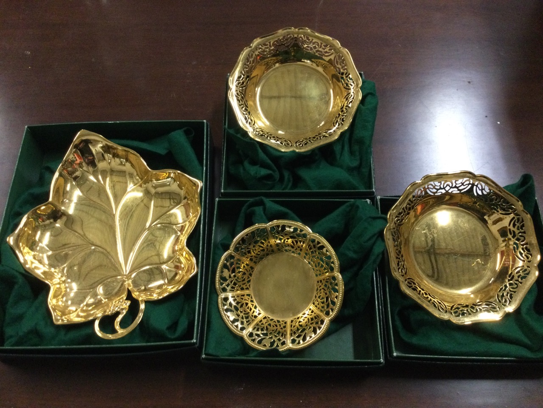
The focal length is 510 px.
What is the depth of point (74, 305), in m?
0.436
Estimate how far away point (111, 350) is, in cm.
41.1
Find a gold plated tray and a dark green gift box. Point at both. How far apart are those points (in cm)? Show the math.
Gold plated tray: pixel (108, 233), depth ≈ 46.9 cm
Dark green gift box: pixel (353, 269), depth ≈ 44.0 cm
Difference in the image plane ≈ 22.4 cm
Depth difference = 46.9 − 44.0 = 2.9 cm
Distance = √(difference in the image plane² + depth difference²) = √(22.4² + 2.9²) = 22.6 cm
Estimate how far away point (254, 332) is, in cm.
43.3
